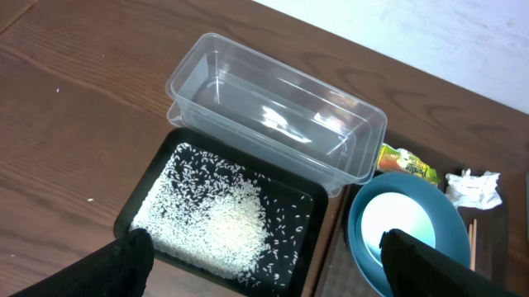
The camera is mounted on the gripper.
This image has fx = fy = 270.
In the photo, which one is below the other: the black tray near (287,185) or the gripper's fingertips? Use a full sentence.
The gripper's fingertips appear below the black tray near (287,185) in the photo.

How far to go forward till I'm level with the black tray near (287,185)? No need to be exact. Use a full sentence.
Along the gripper's pointing direction, the black tray near (287,185) lies ahead of the fingertips by 0.31 m.

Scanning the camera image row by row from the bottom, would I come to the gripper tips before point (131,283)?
No.

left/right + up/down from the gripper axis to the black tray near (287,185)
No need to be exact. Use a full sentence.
In the gripper's own frame, pointing the fingers straight at the black tray near (287,185) calls for a shift of 0.03 m to the right and 0.18 m down.

